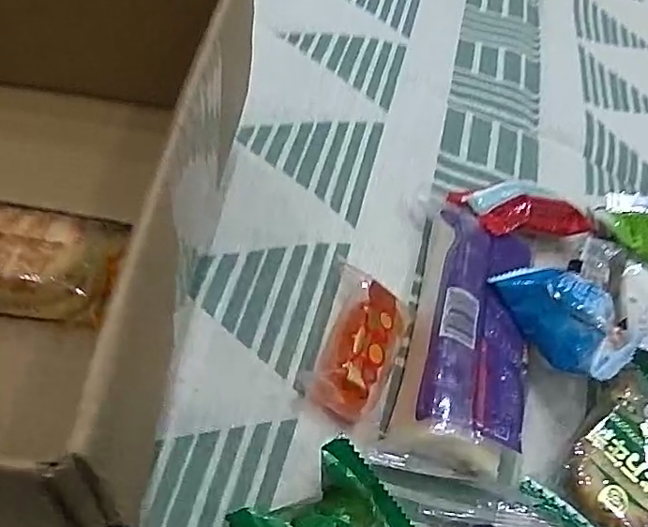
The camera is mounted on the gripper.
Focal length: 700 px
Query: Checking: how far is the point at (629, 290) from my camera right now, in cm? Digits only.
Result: 29
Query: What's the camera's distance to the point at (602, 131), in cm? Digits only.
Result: 39
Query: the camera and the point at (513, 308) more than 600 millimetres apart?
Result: No
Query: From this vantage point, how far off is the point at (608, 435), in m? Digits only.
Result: 0.24
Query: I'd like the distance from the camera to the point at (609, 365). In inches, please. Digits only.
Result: 9
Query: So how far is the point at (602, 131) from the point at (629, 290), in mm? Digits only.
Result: 135
